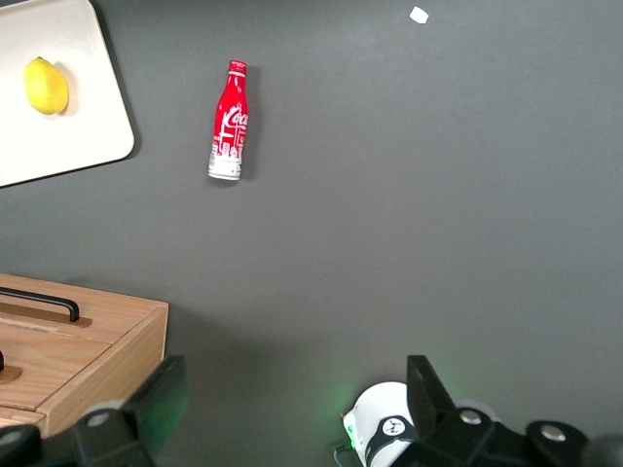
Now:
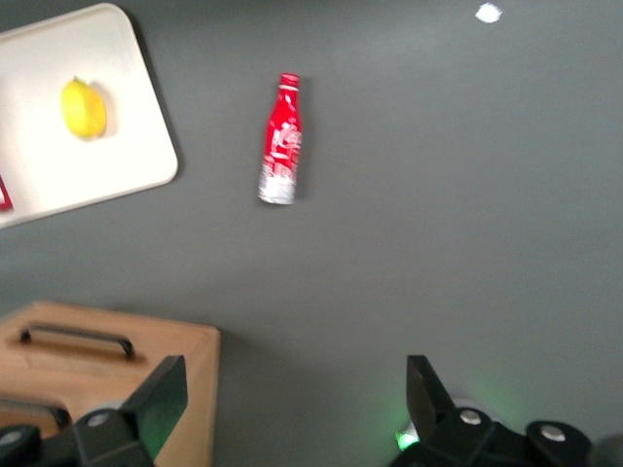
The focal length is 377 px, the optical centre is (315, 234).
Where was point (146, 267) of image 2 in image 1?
[100, 239]
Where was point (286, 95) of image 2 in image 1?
[235, 81]
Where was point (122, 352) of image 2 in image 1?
[66, 313]
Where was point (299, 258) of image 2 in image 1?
[245, 235]
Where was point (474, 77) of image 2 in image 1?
[406, 71]
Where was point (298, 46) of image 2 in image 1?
[247, 37]
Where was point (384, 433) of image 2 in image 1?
[330, 414]
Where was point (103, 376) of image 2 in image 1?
[46, 335]
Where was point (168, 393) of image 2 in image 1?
on the gripper
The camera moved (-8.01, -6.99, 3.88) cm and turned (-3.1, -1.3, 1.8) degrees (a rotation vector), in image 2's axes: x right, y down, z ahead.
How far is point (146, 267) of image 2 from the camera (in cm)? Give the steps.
Same point in image 1: (100, 239)
Lens distortion: small
With the camera's turn undone = (100, 239) rotated by (3.1, 1.3, -1.8) degrees = (111, 225)
Shift in y = 225 - 267 = -42 px
Pixels from centre = 225 - 234 = -9 px
Depth = (focal length * move down - pixels from centre * move ahead) / shift = (377 * (-6.99) - (-9) * 3.88) / (-42) = (-2635.23 - (-34.92)) / (-42) = -2600.31 / (-42) = 61.9 cm
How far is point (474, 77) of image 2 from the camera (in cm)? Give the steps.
Same point in image 1: (406, 71)
Lens distortion: small
With the camera's turn undone = (406, 71) rotated by (3.1, 1.3, -1.8) degrees = (412, 42)
Shift in x = 412 - 474 = -62 px
Pixels from centre = 412 - 315 = 97 px
Depth = (focal length * move right - pixels from centre * move ahead) / shift = (377 * (-8.01) - 97 * 3.88) / (-62) = (-3019.77 - 376.36) / (-62) = -3396.13 / (-62) = 54.8 cm
